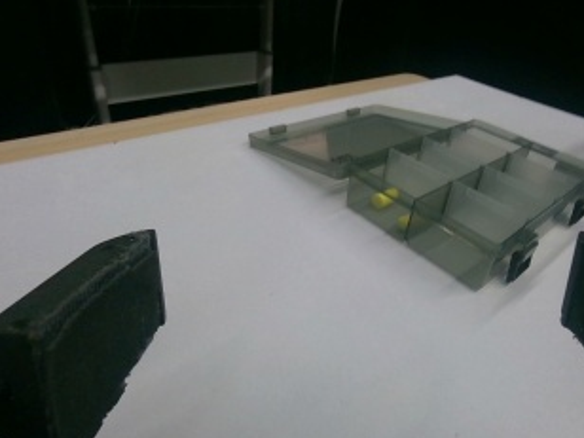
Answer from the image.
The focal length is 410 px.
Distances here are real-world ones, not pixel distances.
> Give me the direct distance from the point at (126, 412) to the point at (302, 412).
about 3.2 inches
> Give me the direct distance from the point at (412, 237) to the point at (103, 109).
about 63.5 inches
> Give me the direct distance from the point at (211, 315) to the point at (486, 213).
about 8.0 inches
